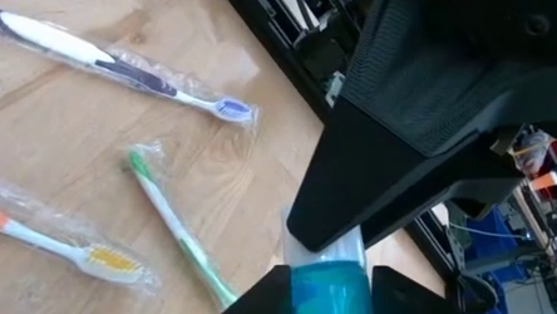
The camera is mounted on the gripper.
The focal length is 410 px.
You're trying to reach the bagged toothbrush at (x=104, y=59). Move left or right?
left
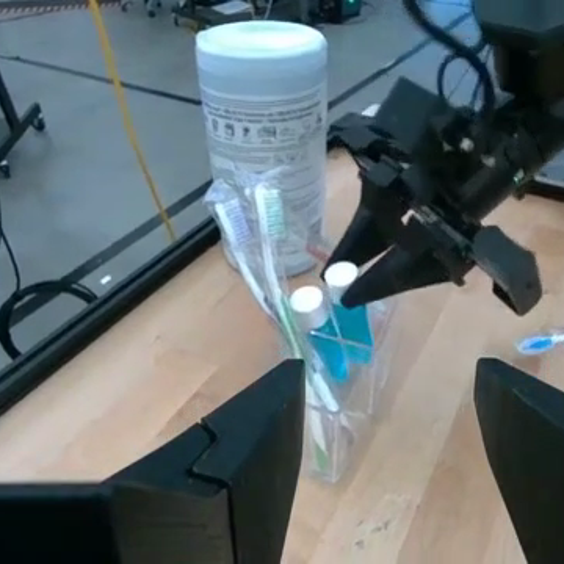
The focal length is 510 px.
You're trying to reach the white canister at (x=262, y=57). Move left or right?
left
